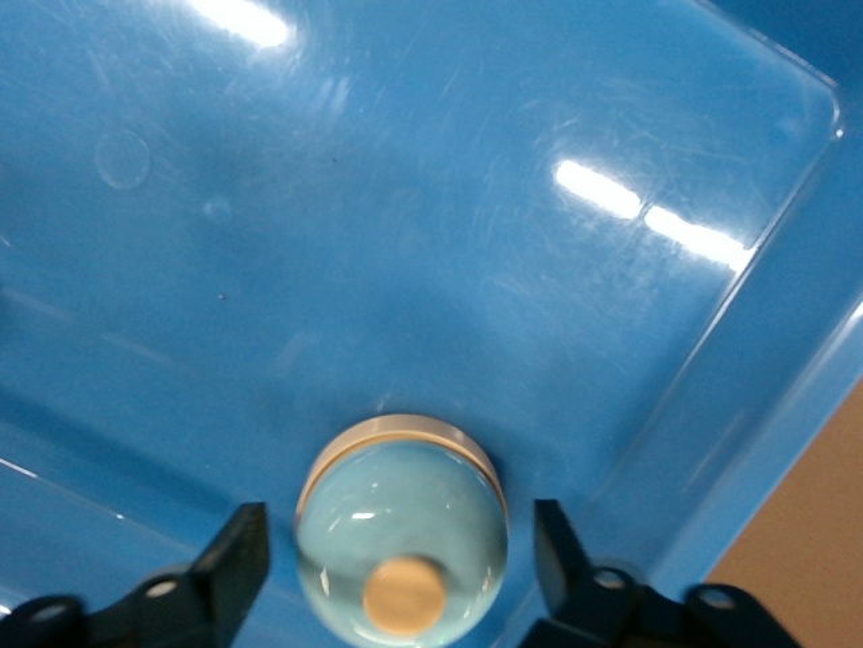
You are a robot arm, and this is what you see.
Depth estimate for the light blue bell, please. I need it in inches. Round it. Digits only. 5
